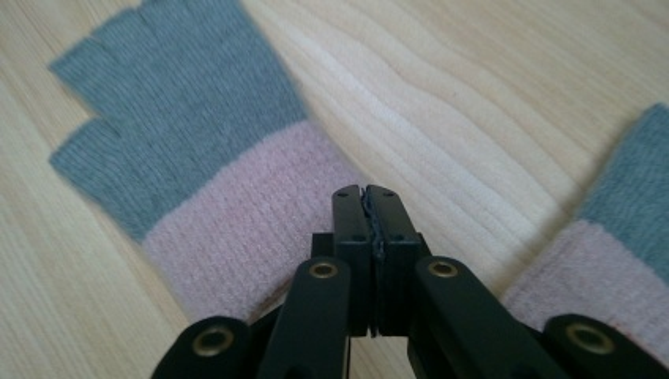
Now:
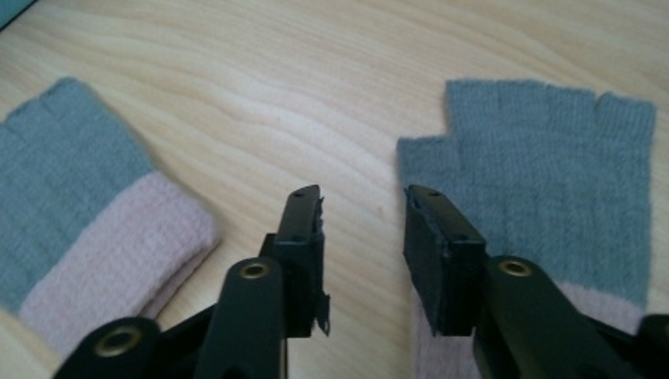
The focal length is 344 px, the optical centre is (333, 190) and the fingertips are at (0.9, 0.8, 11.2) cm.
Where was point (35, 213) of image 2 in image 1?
[165, 130]
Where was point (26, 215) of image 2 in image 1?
[154, 128]
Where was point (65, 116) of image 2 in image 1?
[206, 20]
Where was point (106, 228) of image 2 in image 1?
[251, 174]
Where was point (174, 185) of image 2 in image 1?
[331, 143]
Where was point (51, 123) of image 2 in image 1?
[189, 25]
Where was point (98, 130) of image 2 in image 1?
[244, 48]
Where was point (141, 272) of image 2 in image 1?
[291, 240]
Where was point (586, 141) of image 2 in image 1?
out of view
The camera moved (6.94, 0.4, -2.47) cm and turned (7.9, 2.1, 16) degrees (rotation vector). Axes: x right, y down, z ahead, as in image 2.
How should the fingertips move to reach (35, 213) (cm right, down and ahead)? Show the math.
Same point in image 1: (165, 130)
Lens distortion: small
Without the rotation = (165, 130) rotated by (-7.9, -2.1, -16) degrees = (146, 228)
Disparity in x = 146 - 35 = 111 px
Pixels from centre = 146 - 333 = -187 px
Depth = (focal length * move right - pixels from centre * move ahead) / disparity = (344 * 6.94 - (-187) * (-2.47)) / 111 = (2387.36 - 461.89) / 111 = 1925.47 / 111 = 17.3 cm
Right of the camera = (x - centre x) * depth / focal length = (35 - 333) * 17.3 / 344 = -15.0 cm
Down from the camera = (y - centre y) * depth / focal length = (213 - 190) * 17.3 / 344 = 1.2 cm
From the fingertips = (right, down, depth) - fingertips = (-15.0, 1.2, 17.3) - (0.9, 0.8, 11.2) = (-15.9, 0.4, 6.1) cm
If I closed now, would that point be between the fingertips? no
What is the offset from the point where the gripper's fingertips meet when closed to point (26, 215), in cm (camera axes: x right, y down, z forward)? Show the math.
Same point in image 1: (154, 128)
Lens distortion: small
Without the rotation = (154, 128) rotated by (-7.9, -2.1, -16) degrees = (135, 229)
Disparity in x = 135 - 26 = 109 px
Pixels from centre = 135 - 333 = -198 px
Depth = (focal length * move right - pixels from centre * move ahead) / disparity = (344 * 6.94 - (-198) * (-2.47)) / 109 = (2387.36 - 489.06) / 109 = 1898.3 / 109 = 17.4 cm
Right of the camera: about -15.7 cm
Down from the camera: about 1.3 cm
From the fingertips = (right, down, depth) - fingertips = (-15.7, 1.3, 17.4) - (0.9, 0.8, 11.2) = (-16.6, 0.5, 6.2) cm
If I closed now, would that point be between the fingertips? no
